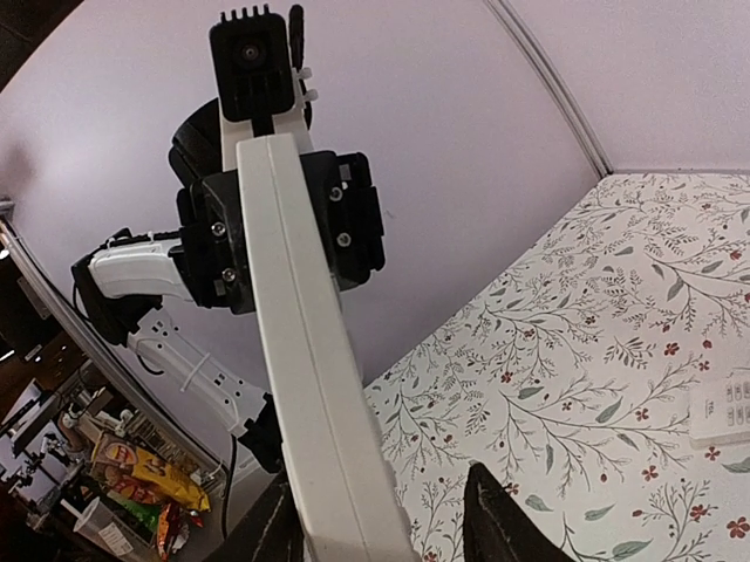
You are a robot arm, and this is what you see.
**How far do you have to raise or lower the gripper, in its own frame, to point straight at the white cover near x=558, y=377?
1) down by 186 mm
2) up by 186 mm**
1

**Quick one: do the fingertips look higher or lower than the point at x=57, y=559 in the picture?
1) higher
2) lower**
1

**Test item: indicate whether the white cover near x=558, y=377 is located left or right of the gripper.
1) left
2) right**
2

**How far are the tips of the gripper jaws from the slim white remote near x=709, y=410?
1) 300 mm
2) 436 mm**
1

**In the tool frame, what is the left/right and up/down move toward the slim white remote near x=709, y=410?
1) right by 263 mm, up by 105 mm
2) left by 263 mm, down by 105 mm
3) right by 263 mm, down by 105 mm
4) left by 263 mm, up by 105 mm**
3

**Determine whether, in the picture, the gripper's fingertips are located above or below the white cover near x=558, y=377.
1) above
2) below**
2

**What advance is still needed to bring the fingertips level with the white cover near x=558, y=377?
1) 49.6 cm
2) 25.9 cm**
2

